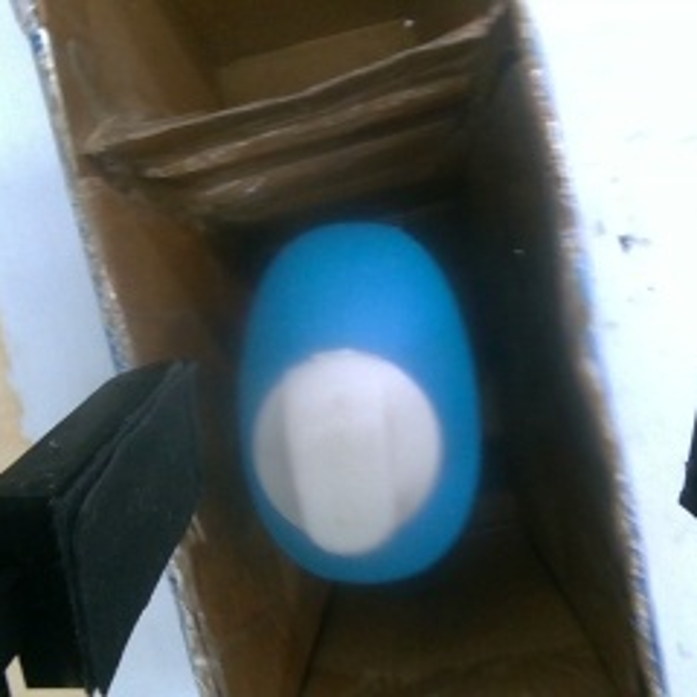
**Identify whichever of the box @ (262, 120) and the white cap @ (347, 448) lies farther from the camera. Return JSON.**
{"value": "box"}

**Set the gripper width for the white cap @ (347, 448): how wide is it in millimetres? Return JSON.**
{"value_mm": 32}

